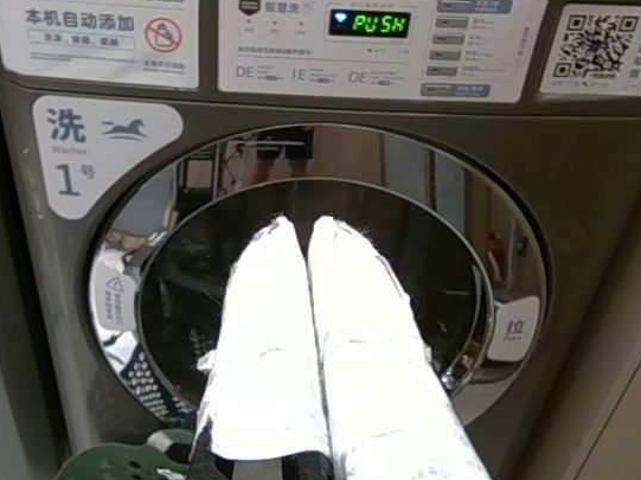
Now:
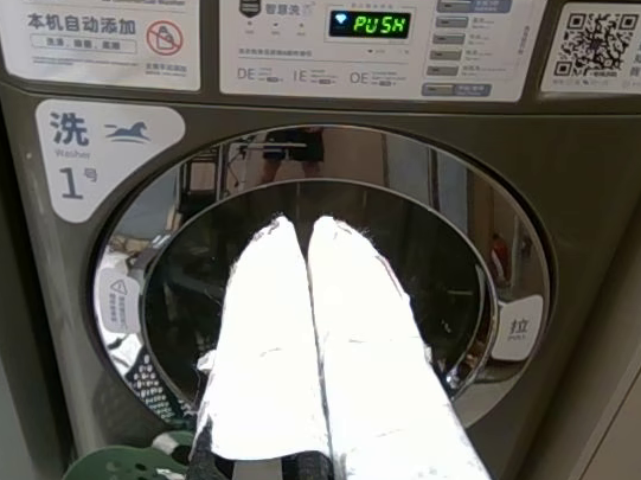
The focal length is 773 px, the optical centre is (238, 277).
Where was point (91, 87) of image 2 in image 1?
[89, 83]
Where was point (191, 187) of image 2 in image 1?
[187, 185]
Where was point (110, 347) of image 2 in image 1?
[105, 344]
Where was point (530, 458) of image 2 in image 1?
[524, 458]
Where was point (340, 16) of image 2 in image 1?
[340, 14]
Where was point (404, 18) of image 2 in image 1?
[404, 17]
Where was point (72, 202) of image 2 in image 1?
[69, 198]
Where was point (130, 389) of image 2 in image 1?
[125, 386]
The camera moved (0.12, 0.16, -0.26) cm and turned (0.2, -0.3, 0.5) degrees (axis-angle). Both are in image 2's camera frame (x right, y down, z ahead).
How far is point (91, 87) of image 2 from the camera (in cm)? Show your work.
Same point in image 1: (89, 83)
Lens distortion: small
Without the rotation = (89, 83) rotated by (-0.2, 0.3, -0.5) degrees = (92, 87)
Disparity in x = 92 - 91 = 1 px, too small to triangulate
Depth ≈ 72.3 cm
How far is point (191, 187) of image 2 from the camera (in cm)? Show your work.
Same point in image 1: (187, 185)
Lens distortion: small
Without the rotation = (187, 185) rotated by (-0.2, 0.3, -0.5) degrees = (190, 188)
Disparity in x = 190 - 191 = -1 px, too small to triangulate
Depth ≈ 79.2 cm
